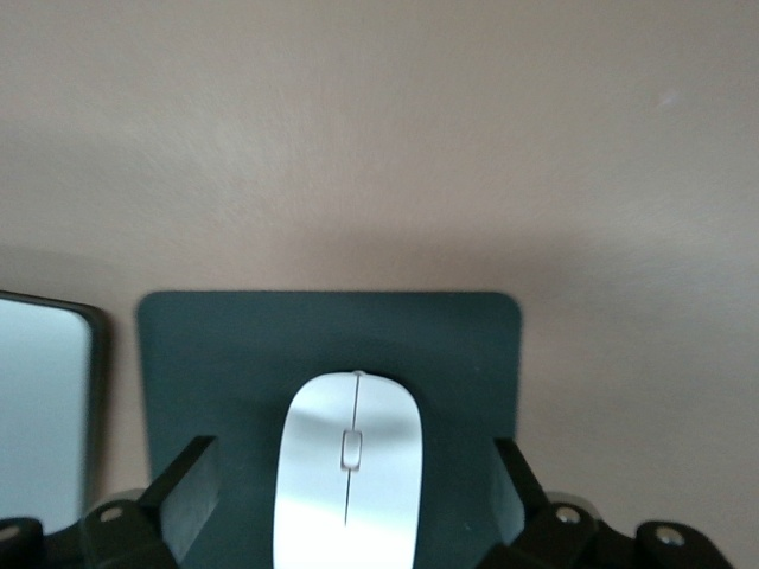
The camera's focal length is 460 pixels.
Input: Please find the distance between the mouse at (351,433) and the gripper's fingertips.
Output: 22 millimeters
